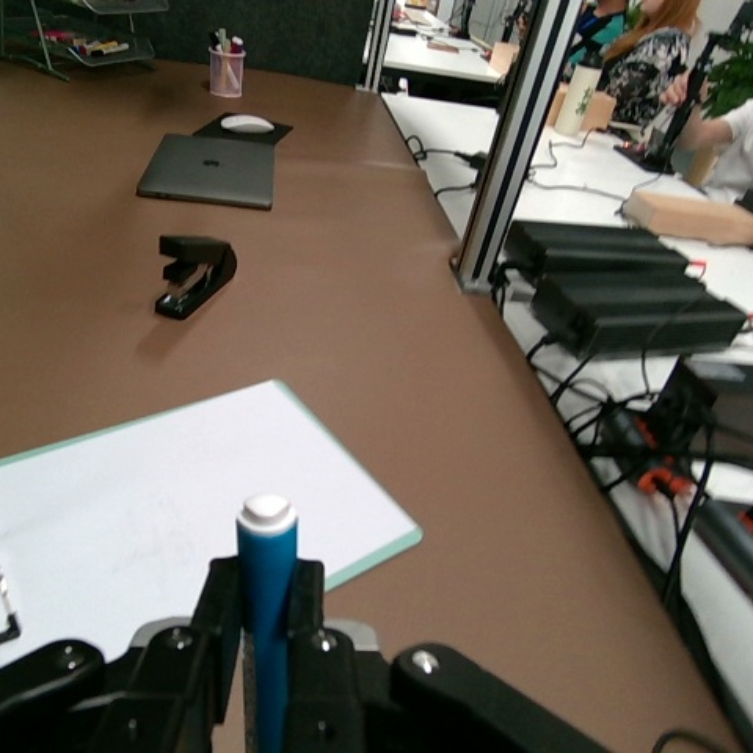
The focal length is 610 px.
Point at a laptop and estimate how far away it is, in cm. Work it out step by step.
Position in the image: (192, 168)
Opposite edges: (149, 163), (272, 176)
Size in the image = √((272 - 149)² + (176 - 163)²) = 124 px
True size ≈ 20.8 cm
Distance from the camera = focal length · true size / size in the image = 610 · 20.8 / 124 = 102.3 cm
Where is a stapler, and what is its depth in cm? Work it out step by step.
Position in the image: (203, 267)
Opposite edges: (194, 310), (199, 237)
Size in the image = √((199 - 194)² + (310 - 237)²) = 73 px
True size ≈ 8.3 cm
Distance from the camera = focal length · true size / size in the image = 610 · 8.3 / 73 = 69.4 cm
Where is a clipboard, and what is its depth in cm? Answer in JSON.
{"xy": [83, 537], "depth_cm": 42.6}
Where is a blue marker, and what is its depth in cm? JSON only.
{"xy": [265, 521], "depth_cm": 14.3}
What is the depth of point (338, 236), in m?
0.911
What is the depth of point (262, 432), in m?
0.543
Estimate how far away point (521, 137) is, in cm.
72.4
